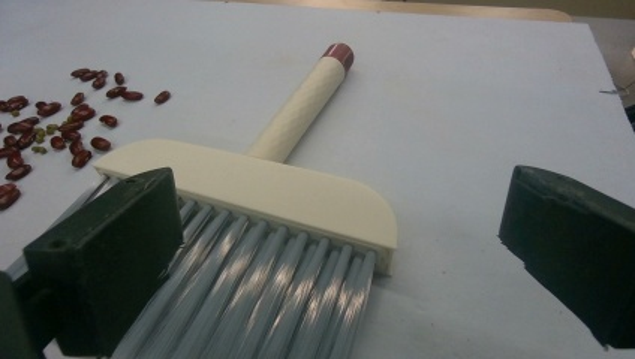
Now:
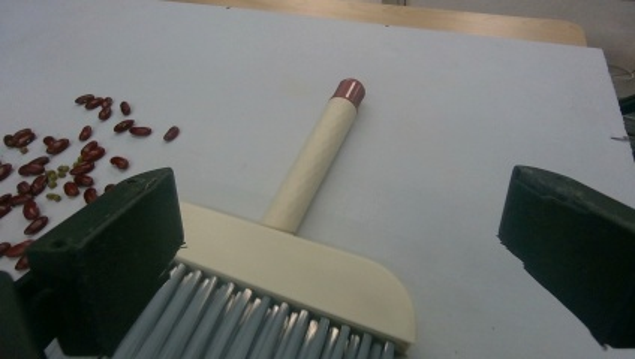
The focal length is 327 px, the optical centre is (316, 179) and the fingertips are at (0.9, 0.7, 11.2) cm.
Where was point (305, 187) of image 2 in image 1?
[290, 128]
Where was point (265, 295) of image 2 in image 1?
[242, 214]
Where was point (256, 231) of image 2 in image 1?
[239, 159]
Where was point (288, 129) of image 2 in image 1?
[277, 90]
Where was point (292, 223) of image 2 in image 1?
[276, 158]
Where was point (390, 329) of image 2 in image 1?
[370, 237]
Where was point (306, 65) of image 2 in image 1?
[298, 42]
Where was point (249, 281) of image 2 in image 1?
[227, 200]
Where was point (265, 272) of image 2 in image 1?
[244, 193]
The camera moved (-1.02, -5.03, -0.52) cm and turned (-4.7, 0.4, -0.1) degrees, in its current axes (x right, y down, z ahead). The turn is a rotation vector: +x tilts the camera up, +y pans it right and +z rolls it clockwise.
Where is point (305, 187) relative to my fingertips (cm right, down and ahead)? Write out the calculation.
In image 1: (290, 128)
Lens distortion: small
Without the rotation = (290, 128) rotated by (4.7, -0.4, 0.1) degrees = (287, 100)
Parallax in y = 100 - 187 = -87 px
Pixels from centre = 100 - 179 = -79 px
Depth = (focal length * move down - pixels from centre * move ahead) / parallax = (327 * (-5.03) - (-79) * (-0.52)) / (-87) = (-1644.81 - 41.08) / (-87) = -1685.89 / (-87) = 19.4 cm
Right of the camera = (x - centre x) * depth / focal length = (305 - 316) * 19.4 / 327 = -0.7 cm
Down from the camera = (y - centre y) * depth / focal length = (187 - 179) * 19.4 / 327 = 0.5 cm
From the fingertips = (right, down, depth) - fingertips = (-0.7, 0.5, 19.4) - (0.9, 0.7, 11.2) = (-1.6, -0.2, 8.2) cm
Between the fingers? no
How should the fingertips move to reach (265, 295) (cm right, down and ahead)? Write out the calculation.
In image 1: (242, 214)
Lens distortion: small
Without the rotation = (242, 214) rotated by (4.7, -0.4, 0.1) degrees = (240, 187)
Parallax in y = 187 - 295 = -108 px
Pixels from centre = 187 - 179 = 8 px
Depth = (focal length * move down - pixels from centre * move ahead) / parallax = (327 * (-5.03) - 8 * (-0.52)) / (-108) = (-1644.81 - (-4.16)) / (-108) = -1640.65 / (-108) = 15.2 cm
Right of the camera = (x - centre x) * depth / focal length = (265 - 316) * 15.2 / 327 = -2.4 cm
Down from the camera = (y - centre y) * depth / focal length = (295 - 179) * 15.2 / 327 = 5.4 cm
From the fingertips = (right, down, depth) - fingertips = (-2.4, 5.4, 15.2) - (0.9, 0.7, 11.2) = (-3.3, 4.7, 4.0) cm
Between the fingers? no
